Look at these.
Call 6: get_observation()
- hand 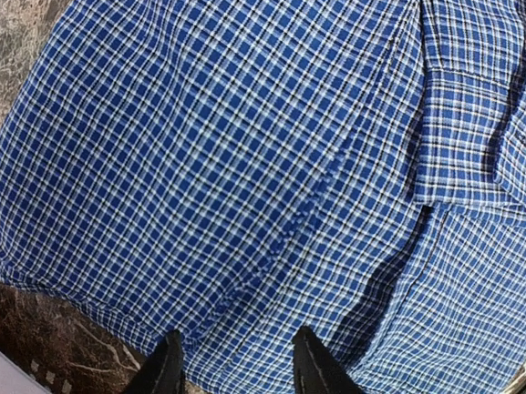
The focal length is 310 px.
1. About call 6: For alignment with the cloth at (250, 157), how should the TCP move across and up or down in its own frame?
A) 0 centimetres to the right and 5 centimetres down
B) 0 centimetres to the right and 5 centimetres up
B)
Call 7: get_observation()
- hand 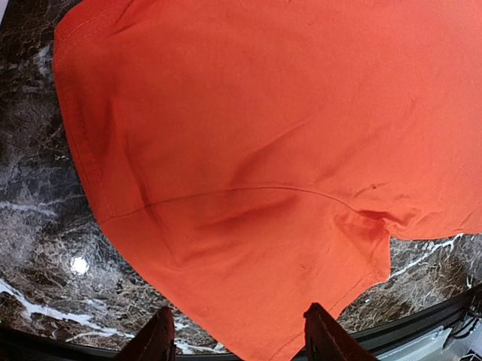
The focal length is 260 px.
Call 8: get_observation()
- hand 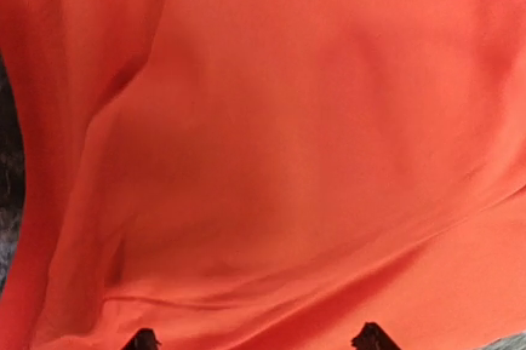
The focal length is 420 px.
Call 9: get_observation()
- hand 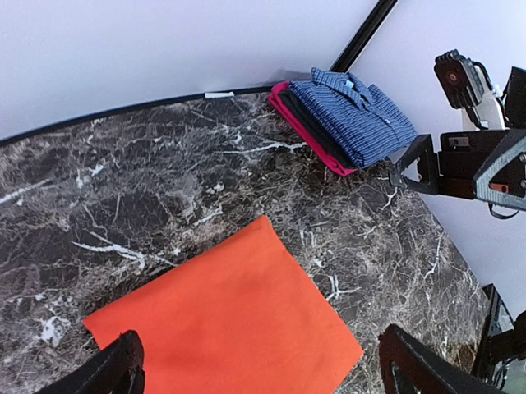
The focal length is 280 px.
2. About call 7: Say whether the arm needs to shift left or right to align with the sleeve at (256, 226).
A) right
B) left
A)
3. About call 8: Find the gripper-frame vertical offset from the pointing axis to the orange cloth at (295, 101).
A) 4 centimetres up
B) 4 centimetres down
A)
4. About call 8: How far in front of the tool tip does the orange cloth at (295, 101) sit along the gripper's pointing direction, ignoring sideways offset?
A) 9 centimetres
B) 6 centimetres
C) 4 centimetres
B)
